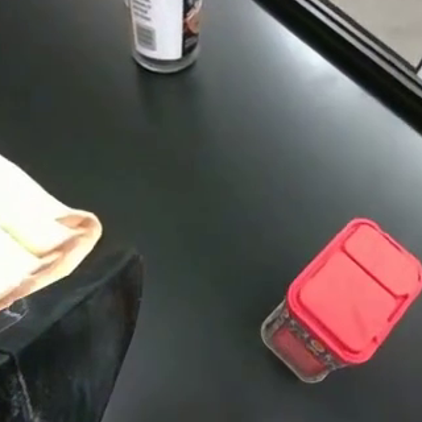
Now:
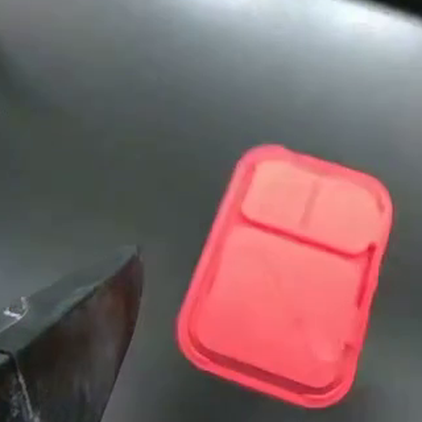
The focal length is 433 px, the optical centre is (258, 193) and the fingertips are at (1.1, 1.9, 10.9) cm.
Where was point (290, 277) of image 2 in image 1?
[358, 289]
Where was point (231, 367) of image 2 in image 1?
[310, 317]
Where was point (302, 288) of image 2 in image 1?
[362, 297]
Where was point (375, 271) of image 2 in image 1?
[404, 308]
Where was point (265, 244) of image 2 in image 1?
[351, 267]
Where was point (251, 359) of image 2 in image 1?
[322, 318]
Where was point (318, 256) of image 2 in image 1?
[376, 286]
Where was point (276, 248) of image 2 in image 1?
[356, 272]
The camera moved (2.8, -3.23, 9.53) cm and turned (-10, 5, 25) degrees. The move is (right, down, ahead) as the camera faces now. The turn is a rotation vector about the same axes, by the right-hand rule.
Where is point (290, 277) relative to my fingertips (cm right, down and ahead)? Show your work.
In image 1: (358, 289)
Lens distortion: small
Without the rotation = (358, 289) rotated by (10, -5, -25) degrees = (333, 172)
Parallax in y = 172 − 277 = -105 px
Pixels from centre = 172 − 193 = -21 px
Depth = (focal length × move down − pixels from centre × move ahead) / parallax = (433 × (-3.23) − (-21) × 9.53) / (-105) = (-1398.59 − (-200.13)) / (-105) = -1198.46 / (-105) = 11.4 cm
Right of the camera = (x − centre x) × depth / focal length = (290 − 258) × 11.4 / 433 = 0.8 cm
Down from the camera = (y − centre y) × depth / focal length = (277 − 193) × 11.4 / 433 = 2.2 cm
From the fingertips = (right, down, depth) − fingertips = (0.8, 2.2, 11.4) − (1.1, 1.9, 10.9) = (-0.3, 0.3, 0.5) cm
If I closed now, would that point be between the fingertips? yes
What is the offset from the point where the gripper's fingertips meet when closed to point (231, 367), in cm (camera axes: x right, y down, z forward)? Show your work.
In image 1: (310, 317)
Lens distortion: small
Without the rotation = (310, 317) rotated by (10, -5, -25) degrees = (302, 216)
Parallax in y = 216 − 367 = -151 px
Pixels from centre = 216 − 193 = 23 px
Depth = (focal length × move down − pixels from centre × move ahead) / parallax = (433 × (-3.23) − 23 × 9.53) / (-151) = (-1398.59 − 219.19) / (-151) = -1617.78 / (-151) = 10.7 cm
Right of the camera = (x − centre x) × depth / focal length = (231 − 258) × 10.7 / 433 = -0.7 cm
Down from the camera = (y − centre y) × depth / focal length = (367 − 193) × 10.7 / 433 = 4.3 cm
From the fingertips = (right, down, depth) − fingertips = (-0.7, 4.3, 10.7) − (1.1, 1.9, 10.9) = (-1.8, 2.4, -0.2) cm
If I closed now, would that point be between the fingertips? no
